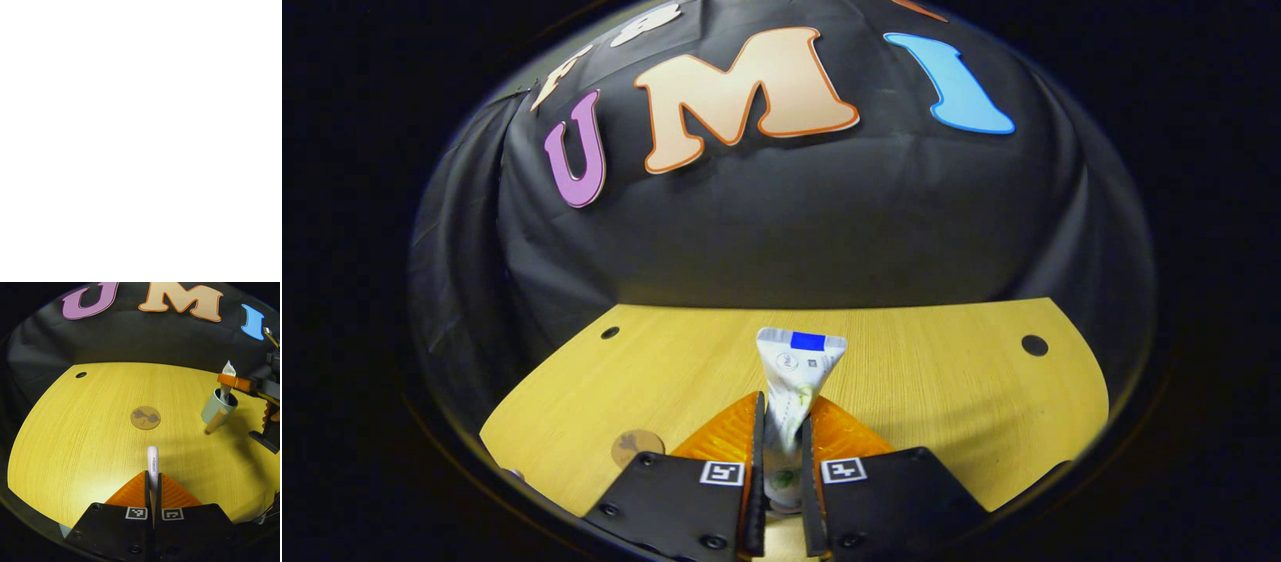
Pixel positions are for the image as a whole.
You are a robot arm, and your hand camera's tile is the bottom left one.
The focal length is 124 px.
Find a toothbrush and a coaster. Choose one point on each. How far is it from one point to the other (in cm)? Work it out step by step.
Toothbrush: at (152, 463), depth: about 14.2 cm
Coaster: at (145, 417), depth: about 32.3 cm
Gap across the image: about 7.5 cm
Depth gap = 32.3 - 14.2 = 18.1 cm
Total distance = sqrt(gap across the image^2 + depth gap^2) = sqrt(7.5^2 + 18.1^2) = 19.6 cm
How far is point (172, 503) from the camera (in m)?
0.082
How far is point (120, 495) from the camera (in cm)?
9.0
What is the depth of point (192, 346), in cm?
44.3
